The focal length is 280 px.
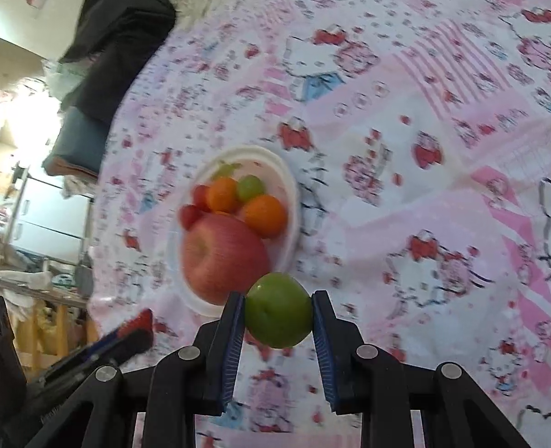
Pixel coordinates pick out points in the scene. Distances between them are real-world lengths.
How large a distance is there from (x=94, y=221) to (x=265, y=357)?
0.487 m

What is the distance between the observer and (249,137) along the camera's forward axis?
336mm

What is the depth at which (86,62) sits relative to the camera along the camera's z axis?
2.919 ft

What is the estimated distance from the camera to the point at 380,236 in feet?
0.687

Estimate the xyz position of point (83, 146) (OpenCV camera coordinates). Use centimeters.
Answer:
(-47.0, -19.0, 55.6)

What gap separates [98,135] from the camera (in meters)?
0.597

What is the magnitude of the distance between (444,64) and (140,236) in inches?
18.34

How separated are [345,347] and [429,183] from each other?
164 millimetres

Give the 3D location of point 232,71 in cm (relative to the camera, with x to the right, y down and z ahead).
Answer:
(-7.2, -25.4, 42.0)

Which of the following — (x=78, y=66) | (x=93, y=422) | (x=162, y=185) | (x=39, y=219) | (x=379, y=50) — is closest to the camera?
(x=93, y=422)

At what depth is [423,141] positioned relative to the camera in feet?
0.654

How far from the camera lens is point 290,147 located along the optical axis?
0.293 meters

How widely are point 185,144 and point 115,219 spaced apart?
20.2 centimetres

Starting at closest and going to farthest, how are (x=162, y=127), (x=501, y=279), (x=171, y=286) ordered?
(x=501, y=279) → (x=171, y=286) → (x=162, y=127)

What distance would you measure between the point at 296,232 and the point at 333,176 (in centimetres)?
6.3

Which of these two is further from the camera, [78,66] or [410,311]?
[78,66]

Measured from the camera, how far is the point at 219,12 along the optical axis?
648 millimetres

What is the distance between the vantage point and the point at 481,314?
0.454 ft

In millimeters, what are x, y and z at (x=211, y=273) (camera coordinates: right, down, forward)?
(-52, 40, 222)

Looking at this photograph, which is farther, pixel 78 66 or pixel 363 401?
pixel 78 66

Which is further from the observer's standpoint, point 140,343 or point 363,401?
point 140,343

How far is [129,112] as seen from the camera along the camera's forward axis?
0.547m

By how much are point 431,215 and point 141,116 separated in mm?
592
